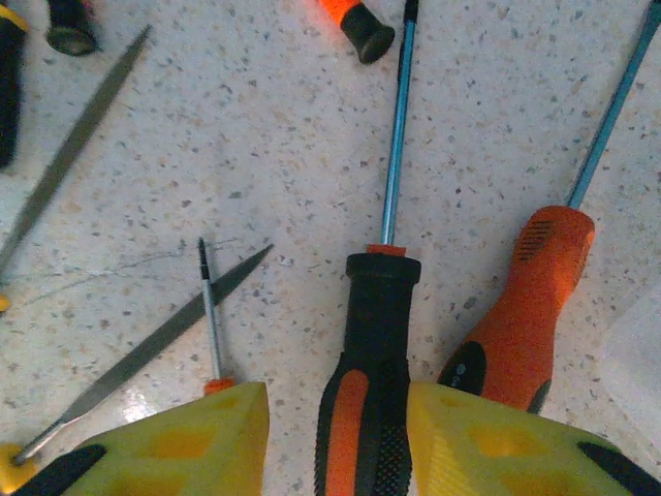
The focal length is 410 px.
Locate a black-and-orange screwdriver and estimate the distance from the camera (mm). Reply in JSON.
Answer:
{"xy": [374, 331], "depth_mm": 124}

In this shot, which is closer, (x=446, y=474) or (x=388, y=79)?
(x=446, y=474)

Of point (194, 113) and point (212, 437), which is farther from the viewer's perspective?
point (194, 113)

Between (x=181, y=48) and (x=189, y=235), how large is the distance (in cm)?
7.4

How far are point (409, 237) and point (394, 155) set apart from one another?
0.030 meters

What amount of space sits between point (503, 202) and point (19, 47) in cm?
19.4

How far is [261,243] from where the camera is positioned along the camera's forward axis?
149mm

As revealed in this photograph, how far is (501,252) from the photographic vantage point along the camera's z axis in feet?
0.486

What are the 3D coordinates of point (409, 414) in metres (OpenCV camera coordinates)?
(0.018, 0.037, 0.093)

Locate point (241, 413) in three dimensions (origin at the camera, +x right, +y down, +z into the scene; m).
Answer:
(-0.017, 0.030, 0.074)

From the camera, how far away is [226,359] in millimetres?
146

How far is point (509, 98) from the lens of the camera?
0.501ft

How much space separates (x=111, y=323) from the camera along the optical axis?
148mm

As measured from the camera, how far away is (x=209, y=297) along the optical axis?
142mm

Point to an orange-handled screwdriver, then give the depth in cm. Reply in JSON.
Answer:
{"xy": [522, 311], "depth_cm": 12.6}

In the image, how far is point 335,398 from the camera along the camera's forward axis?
0.399 ft

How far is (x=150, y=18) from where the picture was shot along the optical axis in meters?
0.157

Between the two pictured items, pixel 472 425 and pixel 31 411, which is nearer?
pixel 472 425

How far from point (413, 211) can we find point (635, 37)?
0.110 metres
